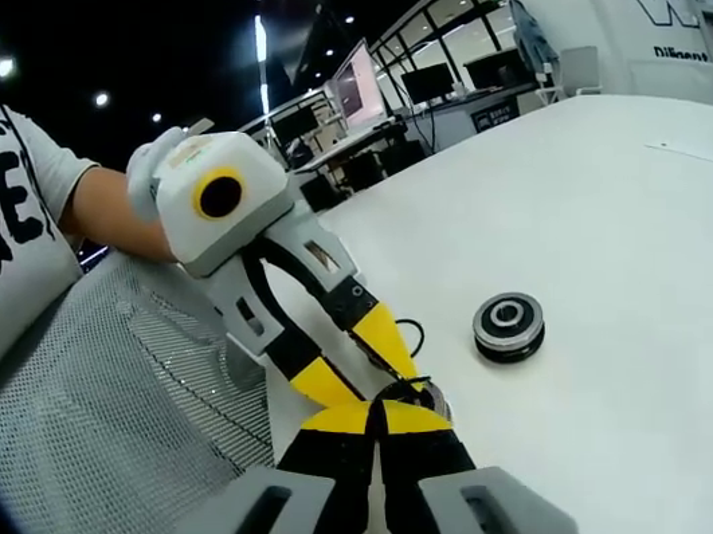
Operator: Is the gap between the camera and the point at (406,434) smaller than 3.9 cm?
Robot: no
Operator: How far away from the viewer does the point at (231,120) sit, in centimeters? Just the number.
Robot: 421.8
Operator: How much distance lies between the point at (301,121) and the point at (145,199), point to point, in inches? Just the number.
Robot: 139.7
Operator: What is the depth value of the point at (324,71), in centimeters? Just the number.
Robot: 405.1
